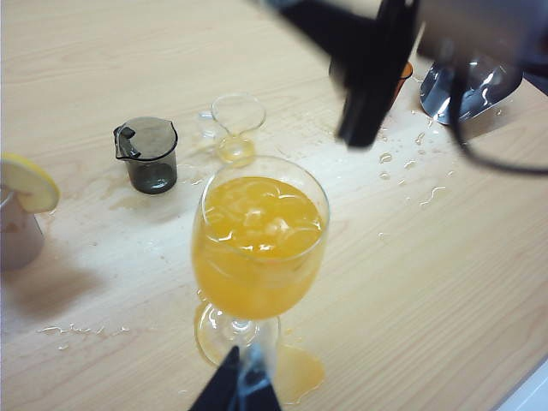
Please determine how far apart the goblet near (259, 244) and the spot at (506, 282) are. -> It's about 34.7 centimeters.
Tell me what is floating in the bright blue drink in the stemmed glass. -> The drink is orange, not blue; ice is floating in it.
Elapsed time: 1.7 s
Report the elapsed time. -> 1.7 s
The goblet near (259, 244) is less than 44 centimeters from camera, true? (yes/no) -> yes
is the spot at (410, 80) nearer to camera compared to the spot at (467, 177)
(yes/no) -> no
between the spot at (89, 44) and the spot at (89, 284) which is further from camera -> The spot at (89, 44) is more distant.
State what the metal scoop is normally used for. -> Scooping ice or dry goods.
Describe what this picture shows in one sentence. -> A stemmed glass of orange drink with ice stands on a wet, light wood-look table, with small cups and a metal scoop around it and blurry dark gripper parts in view.
